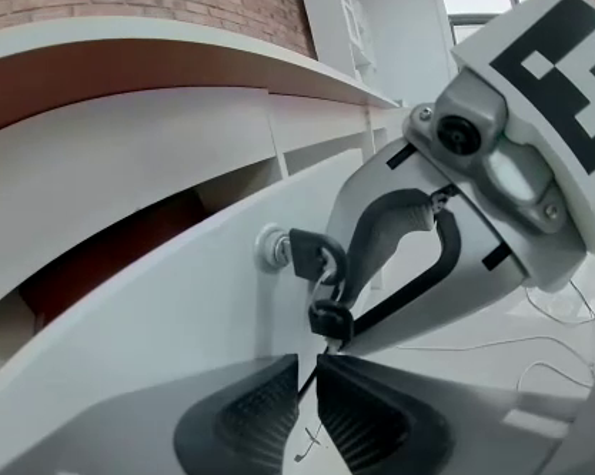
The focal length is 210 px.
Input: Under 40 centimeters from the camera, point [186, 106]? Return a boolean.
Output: True
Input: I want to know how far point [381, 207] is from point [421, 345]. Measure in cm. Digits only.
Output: 72.6
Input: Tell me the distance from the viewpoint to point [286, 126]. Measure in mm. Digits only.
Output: 275
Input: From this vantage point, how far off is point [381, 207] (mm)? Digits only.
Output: 107
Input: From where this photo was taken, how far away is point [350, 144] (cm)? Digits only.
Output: 67.6
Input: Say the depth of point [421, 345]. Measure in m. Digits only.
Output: 0.602
